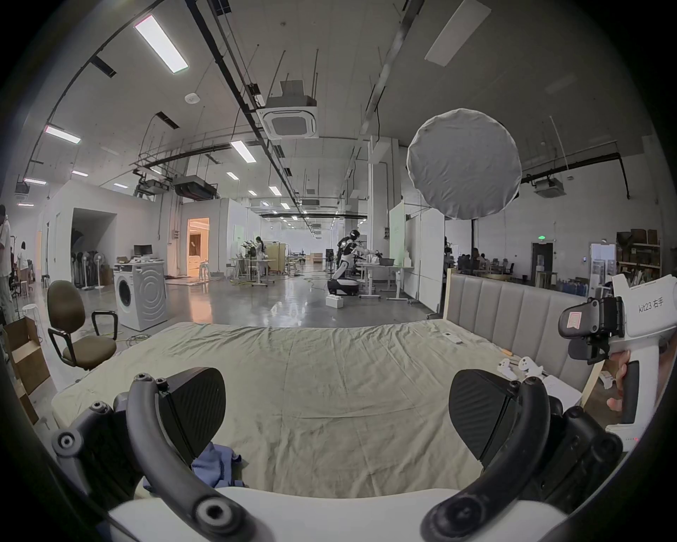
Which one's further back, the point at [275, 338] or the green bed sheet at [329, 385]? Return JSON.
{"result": "point at [275, 338]"}
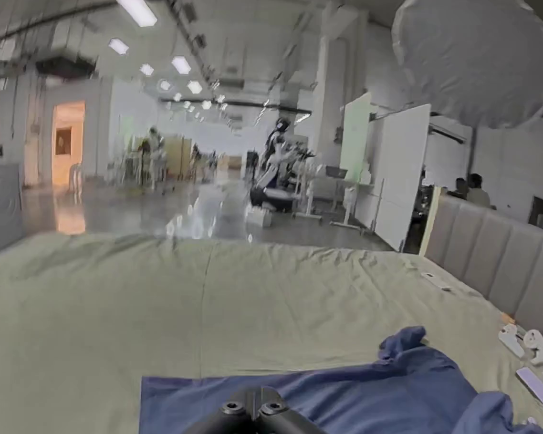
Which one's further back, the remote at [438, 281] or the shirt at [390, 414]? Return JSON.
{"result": "remote"}
